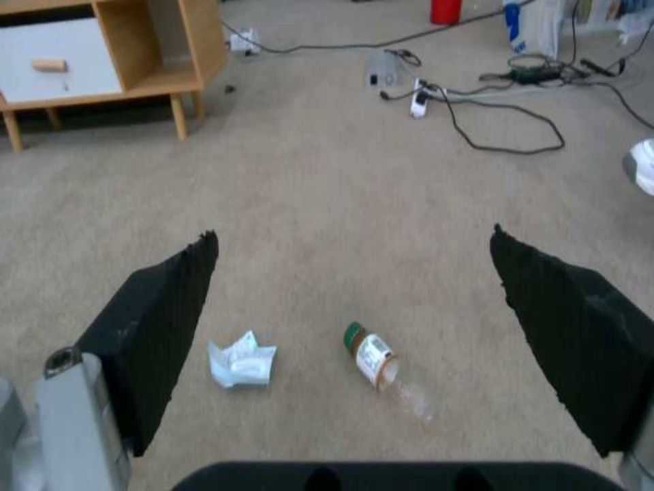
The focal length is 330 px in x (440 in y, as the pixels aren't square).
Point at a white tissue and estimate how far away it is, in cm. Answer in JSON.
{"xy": [244, 362], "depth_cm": 57.0}
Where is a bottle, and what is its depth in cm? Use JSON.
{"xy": [373, 355], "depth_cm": 52.5}
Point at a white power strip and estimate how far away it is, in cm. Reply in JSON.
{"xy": [239, 43], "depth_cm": 202.5}
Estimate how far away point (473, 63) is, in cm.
152.9
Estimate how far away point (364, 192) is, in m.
0.928
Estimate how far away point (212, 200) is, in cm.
98.3
